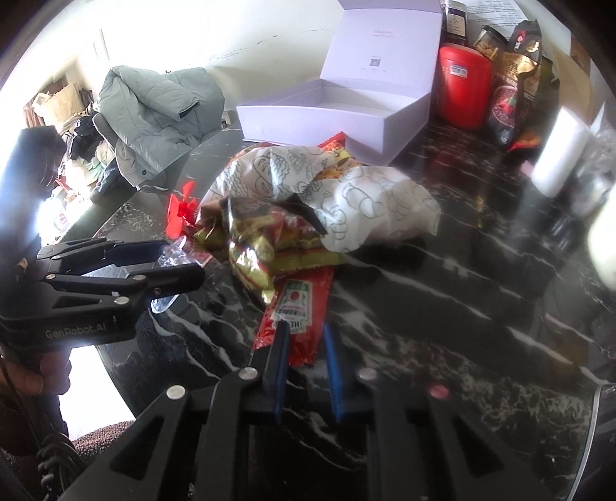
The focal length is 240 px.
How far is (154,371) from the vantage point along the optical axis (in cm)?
12.6

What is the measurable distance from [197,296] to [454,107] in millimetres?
461

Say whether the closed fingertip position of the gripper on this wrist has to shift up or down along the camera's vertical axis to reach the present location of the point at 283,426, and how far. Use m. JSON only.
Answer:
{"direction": "down", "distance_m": 0.046}

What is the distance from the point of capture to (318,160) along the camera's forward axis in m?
0.190

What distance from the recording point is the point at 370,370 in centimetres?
7.9

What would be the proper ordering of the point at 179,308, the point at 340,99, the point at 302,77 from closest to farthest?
the point at 179,308
the point at 340,99
the point at 302,77

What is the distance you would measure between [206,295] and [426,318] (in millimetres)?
148

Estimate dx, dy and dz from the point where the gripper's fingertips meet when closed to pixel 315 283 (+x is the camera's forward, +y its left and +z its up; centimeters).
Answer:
(1.0, -0.4, 2.7)

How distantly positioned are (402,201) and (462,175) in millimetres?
158

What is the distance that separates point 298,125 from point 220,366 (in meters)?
0.257

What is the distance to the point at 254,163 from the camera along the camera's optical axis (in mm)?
159

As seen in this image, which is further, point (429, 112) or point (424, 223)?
point (429, 112)

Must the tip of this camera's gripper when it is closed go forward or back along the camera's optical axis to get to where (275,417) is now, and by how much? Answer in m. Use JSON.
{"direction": "back", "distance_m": 0.066}

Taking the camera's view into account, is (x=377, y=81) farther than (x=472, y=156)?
Yes

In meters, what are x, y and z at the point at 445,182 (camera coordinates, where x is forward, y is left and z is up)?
(0.205, -0.146, 0.088)

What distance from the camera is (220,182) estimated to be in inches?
6.73

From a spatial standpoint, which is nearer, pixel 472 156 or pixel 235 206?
pixel 235 206

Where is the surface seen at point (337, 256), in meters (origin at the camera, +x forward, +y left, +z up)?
(0.139, -0.019, 0.006)

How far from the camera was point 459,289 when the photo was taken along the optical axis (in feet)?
0.443

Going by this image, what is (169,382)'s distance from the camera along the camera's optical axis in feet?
0.398

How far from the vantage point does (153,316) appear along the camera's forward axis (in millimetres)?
153

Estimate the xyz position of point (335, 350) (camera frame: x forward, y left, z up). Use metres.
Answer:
(0.094, -0.012, -0.035)

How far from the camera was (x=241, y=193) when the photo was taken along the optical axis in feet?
0.557

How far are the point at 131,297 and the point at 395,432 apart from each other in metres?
0.124

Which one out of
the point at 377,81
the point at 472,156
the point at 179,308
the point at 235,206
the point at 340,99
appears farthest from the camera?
the point at 340,99

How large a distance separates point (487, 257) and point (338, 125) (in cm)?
18.9

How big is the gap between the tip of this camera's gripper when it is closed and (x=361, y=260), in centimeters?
6.3
